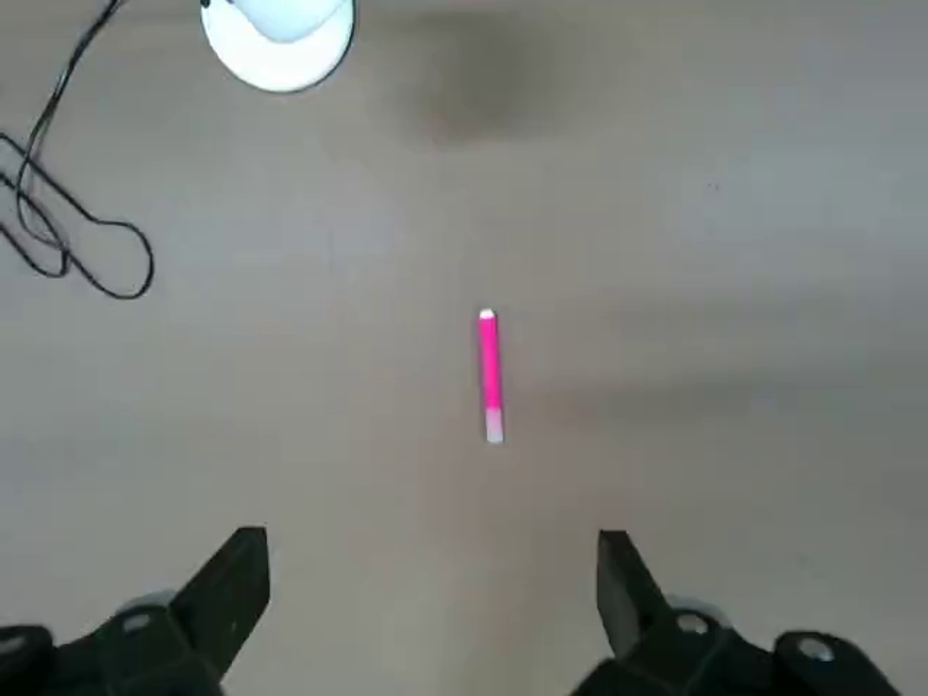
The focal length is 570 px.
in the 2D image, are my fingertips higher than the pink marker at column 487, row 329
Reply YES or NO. NO.
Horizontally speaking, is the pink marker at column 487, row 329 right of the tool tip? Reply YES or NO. YES
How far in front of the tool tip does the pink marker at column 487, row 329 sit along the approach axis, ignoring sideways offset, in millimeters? The pink marker at column 487, row 329 is 407 mm ahead.
